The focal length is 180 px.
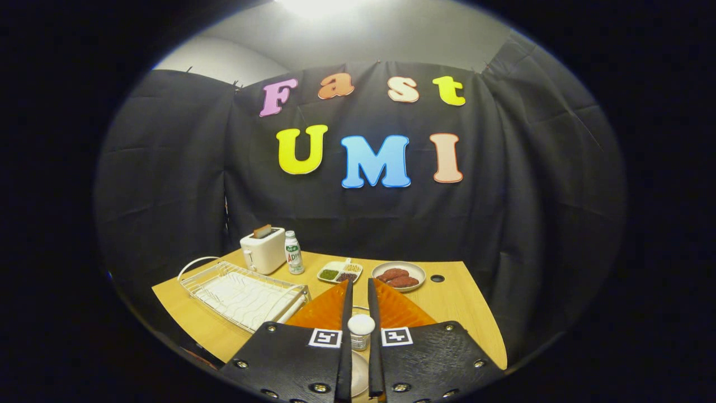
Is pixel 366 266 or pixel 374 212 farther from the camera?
pixel 374 212

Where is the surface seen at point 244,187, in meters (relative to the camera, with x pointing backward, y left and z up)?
(-0.945, 0.729, 0.148)

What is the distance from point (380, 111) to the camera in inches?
33.30

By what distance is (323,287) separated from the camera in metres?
0.577

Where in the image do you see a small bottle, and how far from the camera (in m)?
[293,253], 0.632 m

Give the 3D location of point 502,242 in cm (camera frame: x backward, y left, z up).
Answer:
(-77.0, -75.7, -21.1)

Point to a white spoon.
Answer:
[361, 324]

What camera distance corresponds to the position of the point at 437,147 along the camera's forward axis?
0.846 meters

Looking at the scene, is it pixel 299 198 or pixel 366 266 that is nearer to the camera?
pixel 366 266

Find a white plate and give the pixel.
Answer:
(358, 376)

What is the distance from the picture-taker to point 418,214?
0.915 m

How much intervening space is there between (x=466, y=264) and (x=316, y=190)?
0.988 meters

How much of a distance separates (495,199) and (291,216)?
1.122m

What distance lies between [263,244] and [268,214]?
1.414ft

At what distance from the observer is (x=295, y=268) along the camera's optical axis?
0.644 metres

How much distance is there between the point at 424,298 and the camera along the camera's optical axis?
19.69 inches

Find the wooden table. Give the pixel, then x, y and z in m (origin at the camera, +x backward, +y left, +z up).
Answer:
(453, 313), at (-0.395, -0.258, -0.345)

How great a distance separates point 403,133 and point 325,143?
412mm

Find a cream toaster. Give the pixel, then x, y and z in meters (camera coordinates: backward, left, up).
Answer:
(263, 250), at (-0.595, 0.373, -0.178)

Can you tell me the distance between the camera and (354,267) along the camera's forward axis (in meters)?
0.717

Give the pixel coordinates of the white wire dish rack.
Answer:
[240, 294]

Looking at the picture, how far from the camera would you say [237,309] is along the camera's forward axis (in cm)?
37.1
